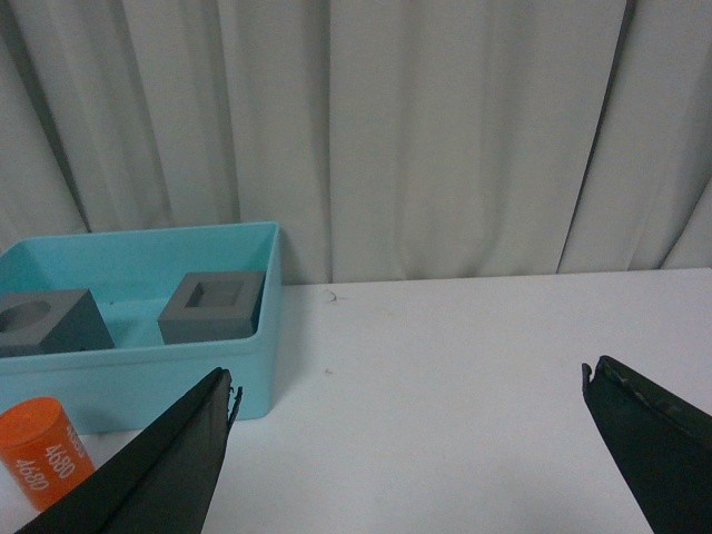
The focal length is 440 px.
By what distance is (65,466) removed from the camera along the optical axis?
334 mm

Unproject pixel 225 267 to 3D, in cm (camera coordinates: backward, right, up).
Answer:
(-58.1, -17.2, 0.6)

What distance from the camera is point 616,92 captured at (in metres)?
0.484

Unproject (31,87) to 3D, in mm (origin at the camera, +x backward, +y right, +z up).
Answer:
(-490, -363, 207)

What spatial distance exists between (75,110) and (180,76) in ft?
0.447

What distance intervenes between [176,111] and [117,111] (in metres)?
0.068

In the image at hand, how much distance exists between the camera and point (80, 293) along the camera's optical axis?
0.459m

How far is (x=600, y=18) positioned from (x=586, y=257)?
307 millimetres

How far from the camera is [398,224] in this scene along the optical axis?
0.581m

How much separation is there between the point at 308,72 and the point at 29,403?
1.309 feet

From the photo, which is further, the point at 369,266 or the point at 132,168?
the point at 369,266

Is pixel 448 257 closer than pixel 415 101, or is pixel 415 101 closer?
pixel 415 101

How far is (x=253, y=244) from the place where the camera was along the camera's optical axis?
56.9 centimetres

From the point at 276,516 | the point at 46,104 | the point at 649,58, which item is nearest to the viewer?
the point at 276,516

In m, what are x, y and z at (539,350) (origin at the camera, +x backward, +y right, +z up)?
(-0.500, 0.206, -0.089)

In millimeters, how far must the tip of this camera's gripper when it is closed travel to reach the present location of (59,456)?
344

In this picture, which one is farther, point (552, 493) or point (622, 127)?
point (622, 127)

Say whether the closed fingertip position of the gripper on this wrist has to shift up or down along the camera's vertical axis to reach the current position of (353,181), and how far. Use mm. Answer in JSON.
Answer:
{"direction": "up", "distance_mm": 132}

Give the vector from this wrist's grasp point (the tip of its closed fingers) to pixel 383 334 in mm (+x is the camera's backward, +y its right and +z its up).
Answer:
(-428, 24, -51)

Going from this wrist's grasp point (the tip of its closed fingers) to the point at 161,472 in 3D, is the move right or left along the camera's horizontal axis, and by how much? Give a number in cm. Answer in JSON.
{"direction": "left", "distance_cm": 3.9}

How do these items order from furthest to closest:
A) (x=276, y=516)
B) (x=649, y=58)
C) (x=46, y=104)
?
(x=46, y=104), (x=649, y=58), (x=276, y=516)

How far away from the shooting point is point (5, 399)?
1.223 feet

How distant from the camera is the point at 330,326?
0.542 metres

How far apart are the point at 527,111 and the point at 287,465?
1.463ft

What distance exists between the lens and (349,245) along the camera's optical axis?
59.2 cm

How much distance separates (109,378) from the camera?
1.213 feet

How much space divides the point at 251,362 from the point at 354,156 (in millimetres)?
266
